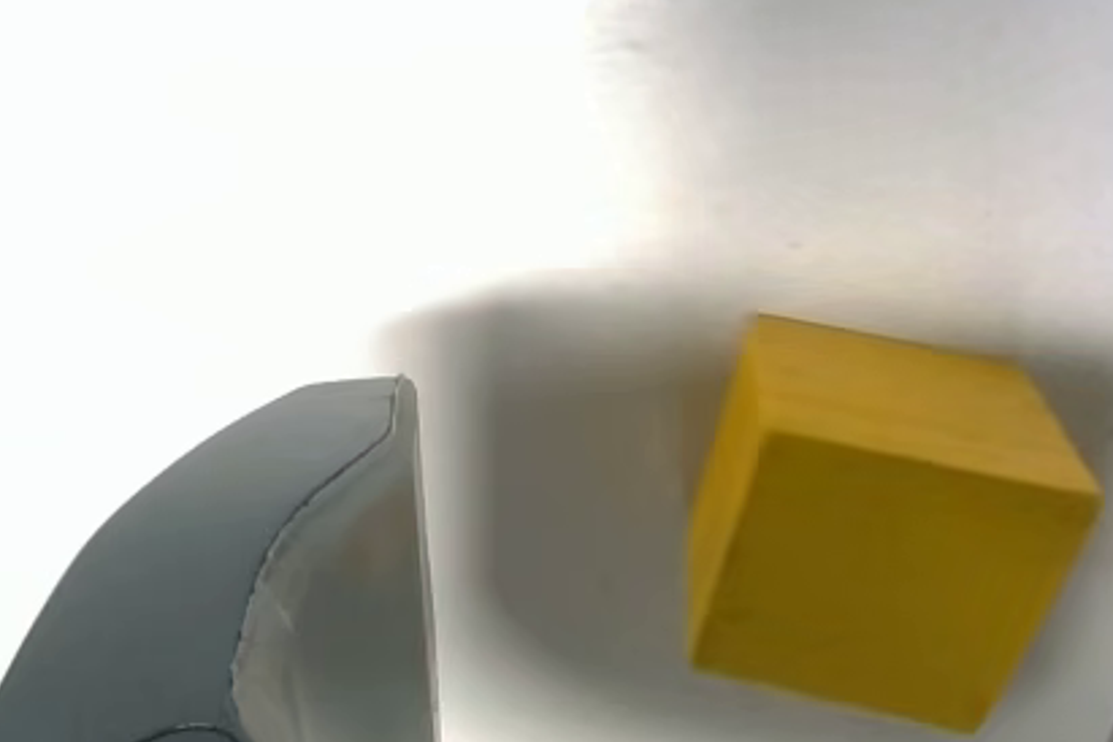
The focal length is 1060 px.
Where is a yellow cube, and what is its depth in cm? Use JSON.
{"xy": [895, 505], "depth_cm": 13.1}
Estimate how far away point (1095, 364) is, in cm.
15.5
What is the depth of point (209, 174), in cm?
17.0
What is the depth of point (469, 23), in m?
0.151
